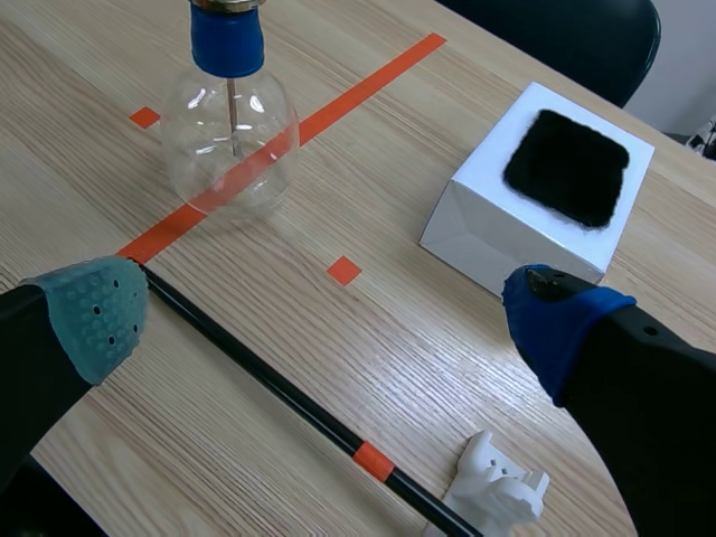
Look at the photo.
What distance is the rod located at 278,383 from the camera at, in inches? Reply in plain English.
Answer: Relative to the camera, the rod located at 278,383 sits at a depth of 10.6 in.
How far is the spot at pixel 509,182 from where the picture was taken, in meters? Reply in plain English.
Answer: The distance from the camera to the spot at pixel 509,182 is 0.293 m.
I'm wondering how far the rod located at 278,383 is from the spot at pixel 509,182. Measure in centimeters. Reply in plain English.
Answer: The 3D distance between the spot at pixel 509,182 and the rod located at 278,383 comes to 19.9 cm.
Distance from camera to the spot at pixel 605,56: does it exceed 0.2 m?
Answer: Yes.
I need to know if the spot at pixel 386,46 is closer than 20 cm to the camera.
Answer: No.
